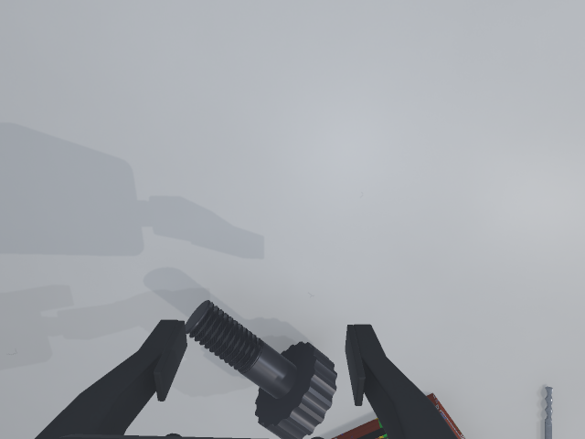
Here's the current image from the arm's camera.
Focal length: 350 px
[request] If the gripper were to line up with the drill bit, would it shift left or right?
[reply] right
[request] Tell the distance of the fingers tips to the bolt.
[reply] 4.3 centimetres
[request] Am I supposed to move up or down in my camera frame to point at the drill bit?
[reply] down
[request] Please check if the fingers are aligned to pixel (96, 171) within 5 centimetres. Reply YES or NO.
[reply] NO
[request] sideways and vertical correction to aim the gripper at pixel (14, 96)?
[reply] left: 11.5 centimetres; up: 9.1 centimetres
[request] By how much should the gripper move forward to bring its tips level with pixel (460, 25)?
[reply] 5.1 centimetres
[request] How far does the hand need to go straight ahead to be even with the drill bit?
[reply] 5.0 centimetres
